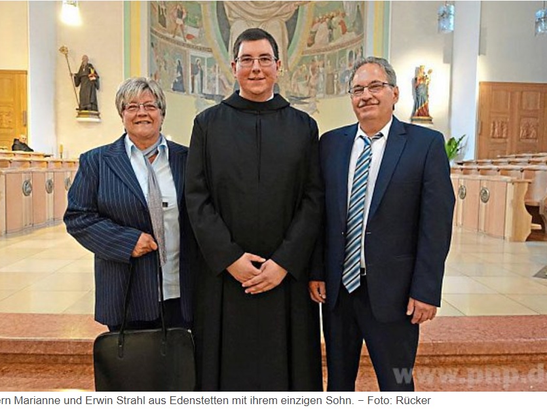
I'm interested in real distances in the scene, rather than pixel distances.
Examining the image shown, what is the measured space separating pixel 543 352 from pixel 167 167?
2319mm

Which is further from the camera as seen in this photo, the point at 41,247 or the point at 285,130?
the point at 41,247

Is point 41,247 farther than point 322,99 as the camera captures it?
No

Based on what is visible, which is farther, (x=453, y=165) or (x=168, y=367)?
(x=453, y=165)

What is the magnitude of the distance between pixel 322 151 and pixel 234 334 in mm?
735

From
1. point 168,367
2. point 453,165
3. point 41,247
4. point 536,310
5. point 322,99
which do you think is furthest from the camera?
point 322,99

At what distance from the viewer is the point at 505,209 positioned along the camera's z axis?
6.55m

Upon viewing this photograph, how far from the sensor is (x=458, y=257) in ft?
17.7

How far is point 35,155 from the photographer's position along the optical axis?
33.9 feet

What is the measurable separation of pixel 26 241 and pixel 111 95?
803 cm

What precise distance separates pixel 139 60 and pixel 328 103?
549 cm

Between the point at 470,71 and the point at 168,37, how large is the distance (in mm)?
8294

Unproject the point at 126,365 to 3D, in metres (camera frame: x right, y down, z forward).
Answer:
(-0.50, 0.54, 1.67)

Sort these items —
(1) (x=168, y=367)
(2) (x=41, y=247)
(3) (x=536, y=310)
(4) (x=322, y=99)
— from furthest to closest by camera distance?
(4) (x=322, y=99), (2) (x=41, y=247), (3) (x=536, y=310), (1) (x=168, y=367)

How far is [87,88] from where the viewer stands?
12782mm

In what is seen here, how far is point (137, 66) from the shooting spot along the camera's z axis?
512 inches

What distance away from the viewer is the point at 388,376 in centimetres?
176

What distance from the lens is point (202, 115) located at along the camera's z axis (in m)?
1.80

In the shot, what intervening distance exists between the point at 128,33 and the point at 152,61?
36.5 inches

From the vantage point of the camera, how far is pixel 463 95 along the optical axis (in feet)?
44.4

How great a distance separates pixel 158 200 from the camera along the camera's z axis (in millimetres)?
1753

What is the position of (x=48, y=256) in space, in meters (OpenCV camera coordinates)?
(-2.32, 0.53, 5.11)

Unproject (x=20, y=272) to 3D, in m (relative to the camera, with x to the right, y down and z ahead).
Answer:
(-2.22, 0.59, 4.36)
